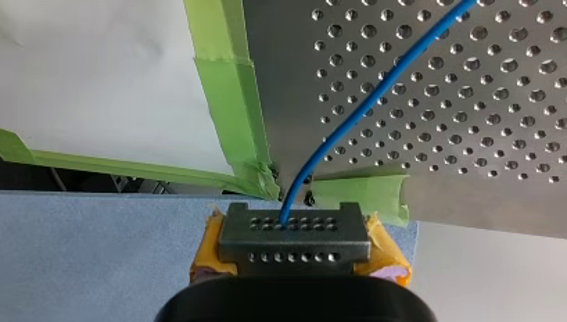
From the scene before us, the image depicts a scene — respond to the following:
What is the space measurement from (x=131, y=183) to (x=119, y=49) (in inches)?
25.28

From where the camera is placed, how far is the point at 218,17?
0.275 meters

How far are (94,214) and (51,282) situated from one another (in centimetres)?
14.8

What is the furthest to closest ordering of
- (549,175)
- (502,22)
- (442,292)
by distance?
(442,292) > (549,175) > (502,22)

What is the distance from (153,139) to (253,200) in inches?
4.36

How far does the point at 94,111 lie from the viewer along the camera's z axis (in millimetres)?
385

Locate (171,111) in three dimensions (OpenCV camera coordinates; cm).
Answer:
(-9.5, -4.2, 35.5)

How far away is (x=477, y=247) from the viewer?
545 mm

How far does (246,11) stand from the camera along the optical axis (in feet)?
0.876

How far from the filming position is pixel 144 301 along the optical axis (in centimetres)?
52.4

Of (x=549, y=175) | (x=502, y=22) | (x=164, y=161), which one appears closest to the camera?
(x=502, y=22)

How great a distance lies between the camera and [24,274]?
51.6 cm

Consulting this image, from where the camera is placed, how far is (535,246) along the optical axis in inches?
20.06

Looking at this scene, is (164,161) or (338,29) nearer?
(338,29)

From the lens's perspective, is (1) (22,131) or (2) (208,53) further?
(1) (22,131)

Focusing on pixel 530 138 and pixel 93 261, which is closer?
pixel 530 138

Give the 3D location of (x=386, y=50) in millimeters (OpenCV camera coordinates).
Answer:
(64, -69, 262)

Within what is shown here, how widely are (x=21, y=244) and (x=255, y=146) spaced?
330 mm

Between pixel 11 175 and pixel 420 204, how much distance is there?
0.656m

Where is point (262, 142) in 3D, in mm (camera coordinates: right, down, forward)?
(-17, -16, 349)

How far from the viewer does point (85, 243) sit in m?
0.474

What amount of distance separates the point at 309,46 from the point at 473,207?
190mm

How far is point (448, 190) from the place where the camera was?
33.5 centimetres
